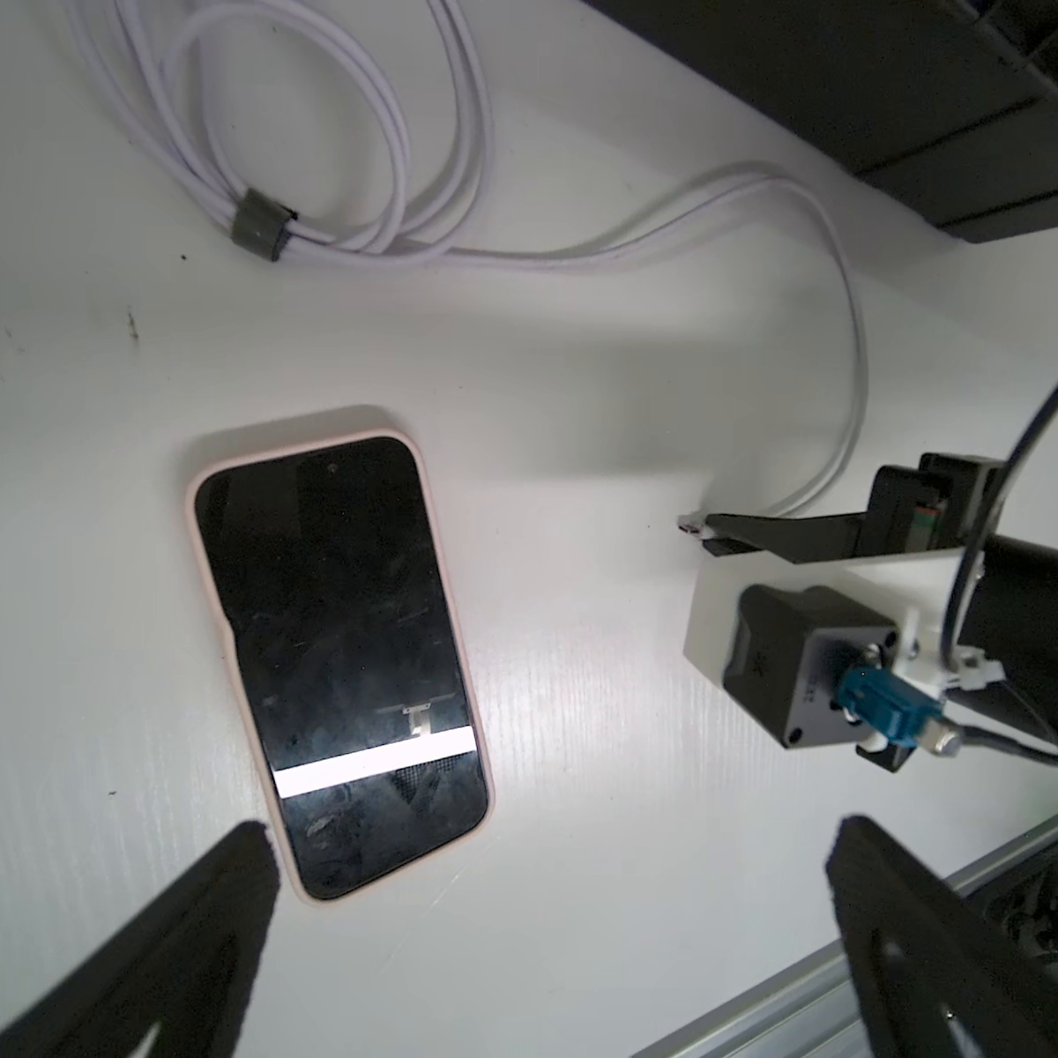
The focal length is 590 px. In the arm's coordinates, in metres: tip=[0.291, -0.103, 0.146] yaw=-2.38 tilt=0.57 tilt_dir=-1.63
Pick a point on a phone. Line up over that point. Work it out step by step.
Phone: at (341, 659)
Going straight down, the gripper lands at: (403, 636)
Offset right in the picture ≈ -0.020 m
Offset up in the picture ≈ -0.005 m
Picture right, in the arm's axes = (cos(yaw), sin(yaw)) = (cos(-2.38), sin(-2.38)) = (-0.724, -0.690)
Picture up, in the arm's axes = (-sin(yaw), cos(yaw)) = (0.690, -0.724)
Move = offset right × picture right + offset up × picture up = -0.020 × (-0.724, -0.690) + (-0.005) × (0.690, -0.724) = (0.011, 0.017) m
Goal = tip + move = (0.291, -0.103) + (0.011, 0.017) = (0.302, -0.086) m
Length of the move = √(0.011² + 0.017²) = 0.02025 m
Lined up before moving (within 0.02 m)? 0.02025 ≥ 0.02, so no
